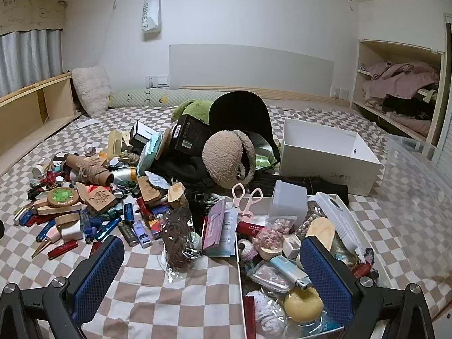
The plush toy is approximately 13.5 cm in width.
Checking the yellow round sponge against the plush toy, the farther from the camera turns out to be the plush toy.
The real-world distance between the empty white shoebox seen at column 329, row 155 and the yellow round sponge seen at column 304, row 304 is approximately 40.3 cm.
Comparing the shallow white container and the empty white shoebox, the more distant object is the empty white shoebox.
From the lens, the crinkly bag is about 37.1 cm away.
